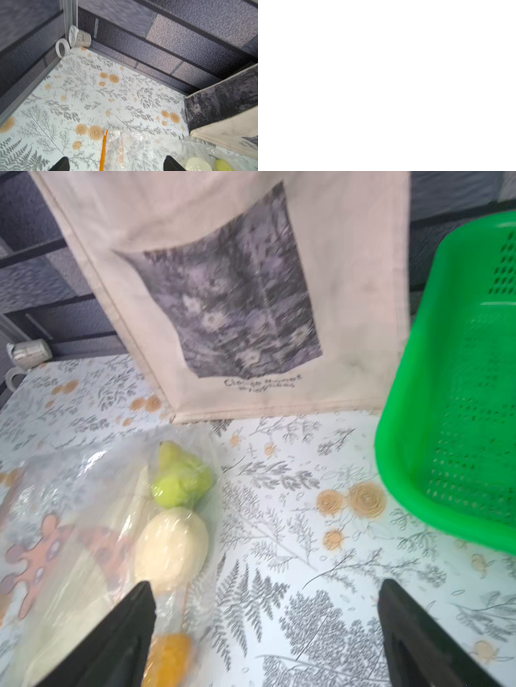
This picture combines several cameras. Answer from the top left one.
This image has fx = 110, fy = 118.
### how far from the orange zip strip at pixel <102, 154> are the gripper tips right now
8.6 in away.

